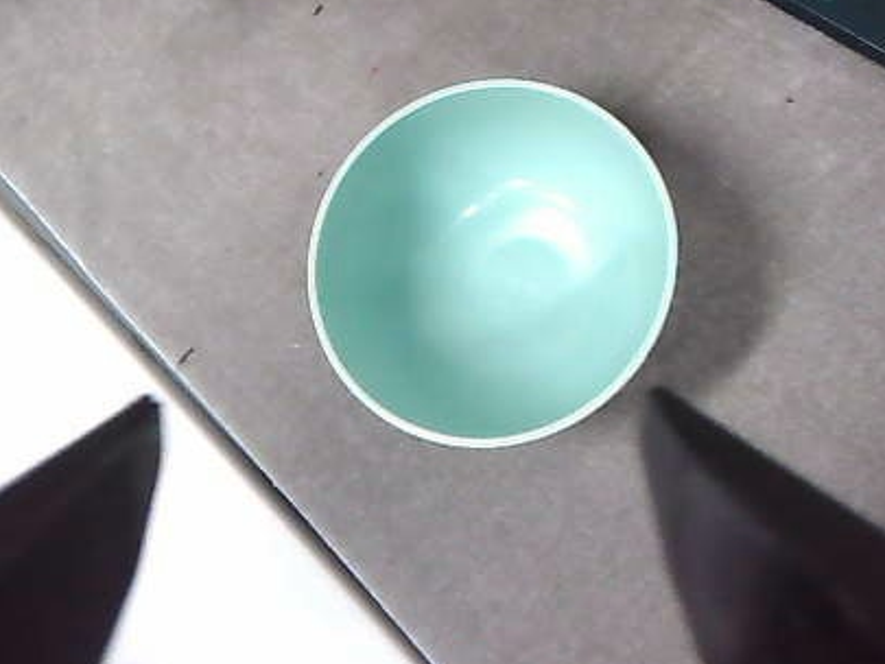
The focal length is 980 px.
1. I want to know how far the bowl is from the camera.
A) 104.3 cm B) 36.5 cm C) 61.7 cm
B)
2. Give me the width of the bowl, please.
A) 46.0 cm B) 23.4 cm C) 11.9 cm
C)
